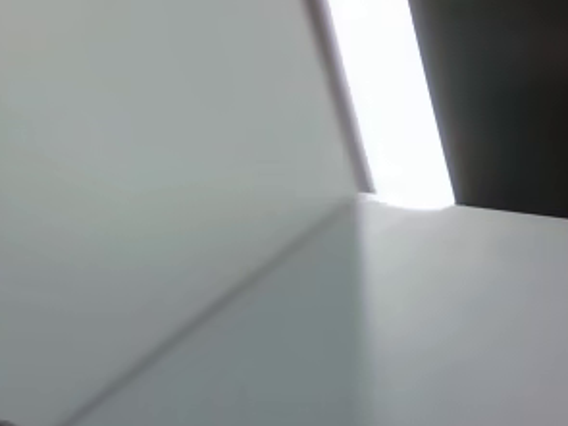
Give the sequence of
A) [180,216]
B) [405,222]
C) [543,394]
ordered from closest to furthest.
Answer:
[543,394], [180,216], [405,222]

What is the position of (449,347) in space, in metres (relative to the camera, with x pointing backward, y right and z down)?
(-0.898, 0.124, 0.102)

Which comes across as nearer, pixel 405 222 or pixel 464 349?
pixel 464 349

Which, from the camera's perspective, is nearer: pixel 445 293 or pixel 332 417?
pixel 332 417

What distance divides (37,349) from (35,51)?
22.2 cm

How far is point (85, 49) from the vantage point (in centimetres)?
87.5

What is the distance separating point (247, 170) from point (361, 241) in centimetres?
14.8

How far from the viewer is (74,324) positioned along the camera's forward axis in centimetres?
88.3

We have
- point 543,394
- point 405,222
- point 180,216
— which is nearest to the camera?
point 543,394

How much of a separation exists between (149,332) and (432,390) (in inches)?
9.36

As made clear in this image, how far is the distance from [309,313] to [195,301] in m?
0.099

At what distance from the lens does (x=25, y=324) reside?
0.850m

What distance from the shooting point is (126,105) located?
90.6cm

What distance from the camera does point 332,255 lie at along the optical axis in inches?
42.69

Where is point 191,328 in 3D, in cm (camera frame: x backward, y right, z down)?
(-96.7, -7.7, 9.7)

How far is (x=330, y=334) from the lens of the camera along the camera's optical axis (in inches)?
37.90

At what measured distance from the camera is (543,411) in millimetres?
797

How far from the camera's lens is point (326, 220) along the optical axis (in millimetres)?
1115

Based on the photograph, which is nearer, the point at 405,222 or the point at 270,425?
the point at 270,425

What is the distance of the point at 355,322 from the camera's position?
0.968 meters

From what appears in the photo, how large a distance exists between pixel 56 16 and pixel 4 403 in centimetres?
29.0

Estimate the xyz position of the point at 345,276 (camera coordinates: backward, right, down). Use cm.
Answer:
(-104.7, 5.5, 5.7)

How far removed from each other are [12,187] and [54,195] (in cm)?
3.8
